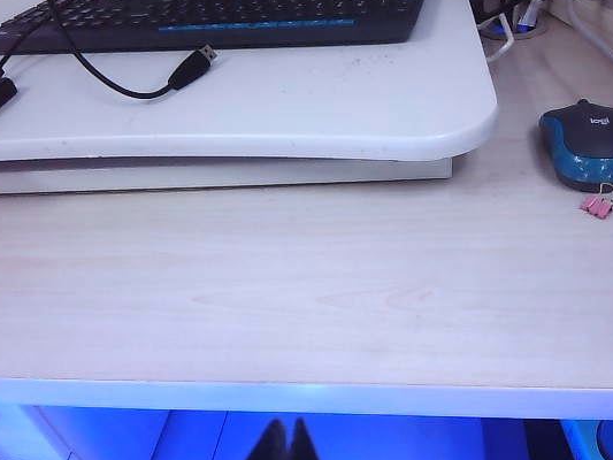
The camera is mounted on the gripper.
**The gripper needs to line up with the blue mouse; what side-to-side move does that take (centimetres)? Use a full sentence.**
The lateral move that lines the hand up with the blue mouse is 16.6 cm right.

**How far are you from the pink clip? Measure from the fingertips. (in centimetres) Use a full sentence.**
The gap from the gripper tips to the pink clip is around 29.6 cm.

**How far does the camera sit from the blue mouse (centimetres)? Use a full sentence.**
From where the picture was taken, the blue mouse is about 34.1 cm away.

